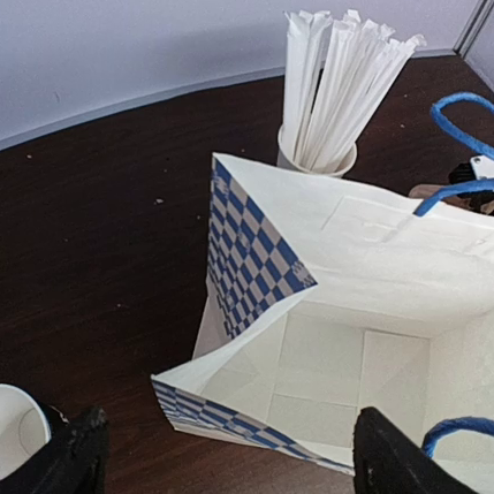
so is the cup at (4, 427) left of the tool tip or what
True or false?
True.
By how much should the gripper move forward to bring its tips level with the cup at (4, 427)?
0.131 m along the approach axis.
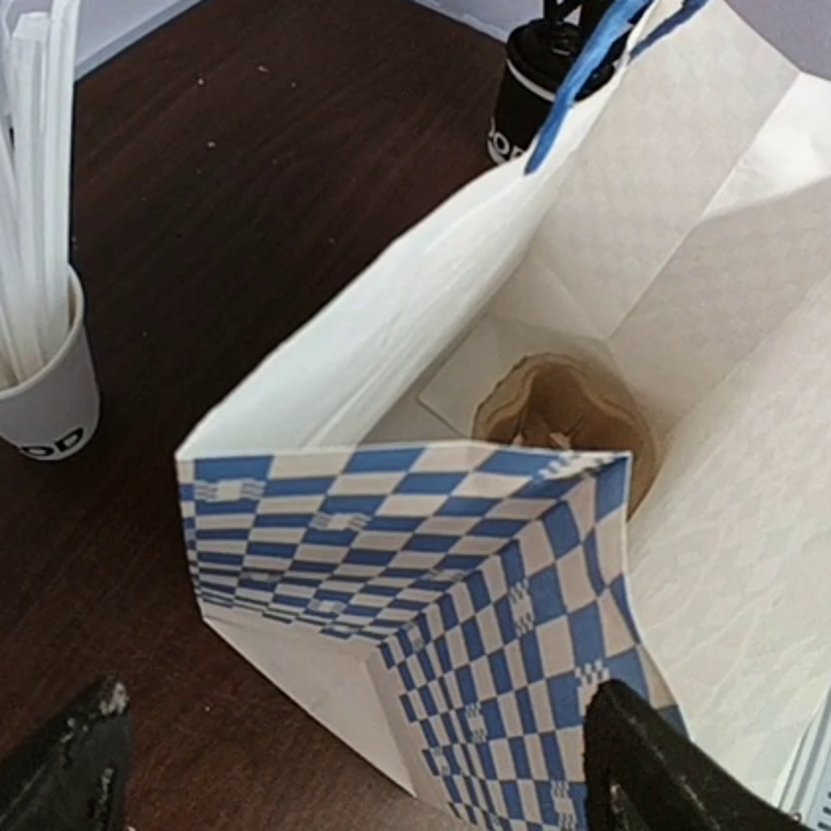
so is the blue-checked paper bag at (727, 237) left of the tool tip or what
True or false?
False.
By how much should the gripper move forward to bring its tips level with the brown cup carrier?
0.295 m along the approach axis.
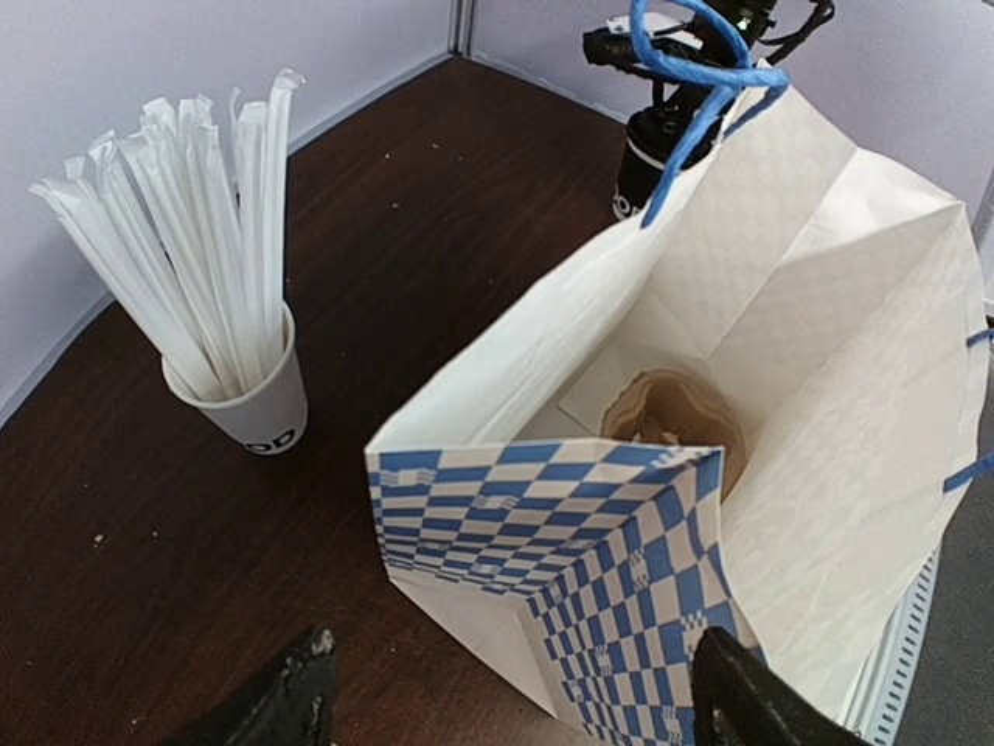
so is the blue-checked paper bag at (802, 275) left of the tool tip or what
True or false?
False.
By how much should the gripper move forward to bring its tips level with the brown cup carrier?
0.296 m along the approach axis.
